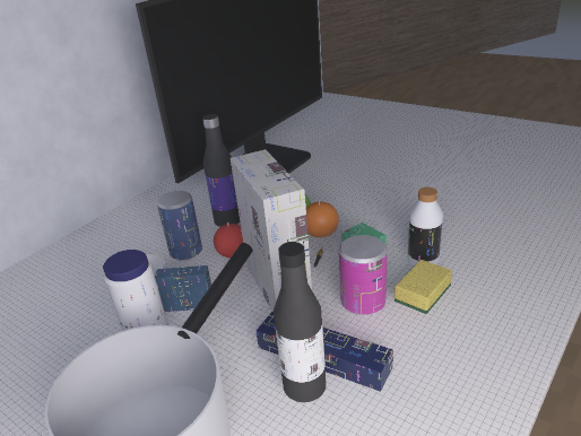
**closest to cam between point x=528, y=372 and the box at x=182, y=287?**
Looks like point x=528, y=372.

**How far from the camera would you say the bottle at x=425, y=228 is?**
I'd say 88.5cm.

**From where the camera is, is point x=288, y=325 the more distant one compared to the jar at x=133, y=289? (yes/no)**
No

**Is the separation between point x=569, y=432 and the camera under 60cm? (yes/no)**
No

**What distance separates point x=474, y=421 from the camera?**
About 65.4cm from the camera.

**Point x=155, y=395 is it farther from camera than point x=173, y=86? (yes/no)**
No

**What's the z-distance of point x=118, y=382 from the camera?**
About 70.2cm from the camera.

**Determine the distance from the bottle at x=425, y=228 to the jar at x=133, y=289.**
48.0cm

